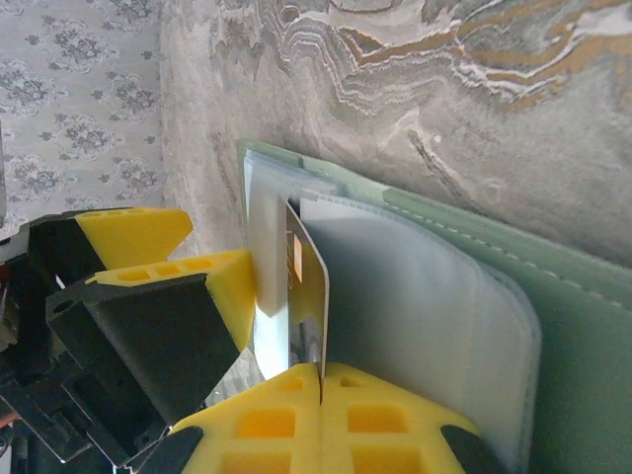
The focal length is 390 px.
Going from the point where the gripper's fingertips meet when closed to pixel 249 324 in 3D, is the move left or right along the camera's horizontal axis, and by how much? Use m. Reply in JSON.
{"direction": "left", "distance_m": 0.028}

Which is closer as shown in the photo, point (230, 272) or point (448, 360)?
point (448, 360)

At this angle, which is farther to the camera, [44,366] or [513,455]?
[44,366]

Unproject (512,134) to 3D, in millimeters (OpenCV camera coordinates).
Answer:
(32, -17, 63)

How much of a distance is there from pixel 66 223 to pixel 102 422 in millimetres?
126

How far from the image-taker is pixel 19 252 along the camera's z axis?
164 mm

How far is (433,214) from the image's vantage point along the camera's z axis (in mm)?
77

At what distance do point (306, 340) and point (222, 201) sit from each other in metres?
0.15

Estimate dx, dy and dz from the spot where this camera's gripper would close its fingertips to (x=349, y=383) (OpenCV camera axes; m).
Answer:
(0.006, -0.004, -0.012)

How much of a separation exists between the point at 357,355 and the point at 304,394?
29mm

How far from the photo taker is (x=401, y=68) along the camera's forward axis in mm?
85

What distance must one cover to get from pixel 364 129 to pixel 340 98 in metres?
0.02

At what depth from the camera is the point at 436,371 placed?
75mm

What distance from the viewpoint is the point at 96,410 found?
4.97 inches

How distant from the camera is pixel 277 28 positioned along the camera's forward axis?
0.475 ft

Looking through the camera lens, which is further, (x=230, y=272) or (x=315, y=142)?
(x=230, y=272)

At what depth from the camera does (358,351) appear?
10.0cm

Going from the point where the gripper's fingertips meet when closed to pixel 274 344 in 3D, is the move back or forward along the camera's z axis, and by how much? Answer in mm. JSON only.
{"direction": "forward", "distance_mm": 57}

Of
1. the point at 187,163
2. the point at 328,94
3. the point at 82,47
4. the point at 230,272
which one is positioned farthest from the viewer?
the point at 82,47

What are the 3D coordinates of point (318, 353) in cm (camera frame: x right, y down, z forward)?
(0.0, 2.9, 9.7)

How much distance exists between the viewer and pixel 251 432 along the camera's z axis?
0.07 metres

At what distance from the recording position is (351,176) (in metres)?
0.10

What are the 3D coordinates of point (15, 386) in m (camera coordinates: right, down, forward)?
(-0.100, 0.049, 0.127)

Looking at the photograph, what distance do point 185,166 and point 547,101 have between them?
1.143 feet

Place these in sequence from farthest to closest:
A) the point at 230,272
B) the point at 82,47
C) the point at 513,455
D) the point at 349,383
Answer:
the point at 82,47
the point at 230,272
the point at 349,383
the point at 513,455

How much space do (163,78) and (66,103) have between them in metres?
0.15

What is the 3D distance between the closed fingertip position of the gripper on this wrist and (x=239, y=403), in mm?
27
